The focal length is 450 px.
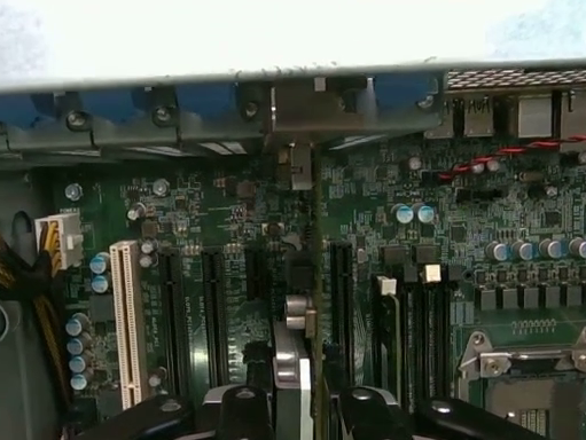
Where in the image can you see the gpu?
(290, 372)

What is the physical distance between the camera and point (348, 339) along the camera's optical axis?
0.22 meters

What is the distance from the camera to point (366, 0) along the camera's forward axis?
0.06 m

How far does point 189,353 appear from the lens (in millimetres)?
219

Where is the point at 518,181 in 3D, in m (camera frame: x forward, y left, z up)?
(0.223, -0.108, 0.019)

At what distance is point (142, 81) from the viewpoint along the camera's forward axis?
63mm

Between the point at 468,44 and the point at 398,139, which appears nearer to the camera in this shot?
the point at 468,44

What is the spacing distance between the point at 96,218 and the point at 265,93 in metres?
0.14

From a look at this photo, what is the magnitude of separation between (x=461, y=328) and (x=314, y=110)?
0.17 meters

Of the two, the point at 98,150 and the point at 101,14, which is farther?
the point at 98,150

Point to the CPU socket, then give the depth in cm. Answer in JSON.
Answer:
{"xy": [534, 372], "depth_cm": 23.1}

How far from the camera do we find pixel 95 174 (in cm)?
20.7

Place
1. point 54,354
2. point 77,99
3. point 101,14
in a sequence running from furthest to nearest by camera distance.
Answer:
1. point 54,354
2. point 77,99
3. point 101,14

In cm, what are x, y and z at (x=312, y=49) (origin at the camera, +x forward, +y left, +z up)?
(6.4, -0.3, 2.4)

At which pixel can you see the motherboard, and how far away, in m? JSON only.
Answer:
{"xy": [231, 219], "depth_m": 0.215}

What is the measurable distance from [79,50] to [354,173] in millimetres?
167

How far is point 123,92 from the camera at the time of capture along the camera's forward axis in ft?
0.29

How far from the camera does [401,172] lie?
0.22 metres

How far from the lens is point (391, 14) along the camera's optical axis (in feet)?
0.21

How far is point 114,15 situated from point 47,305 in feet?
0.56
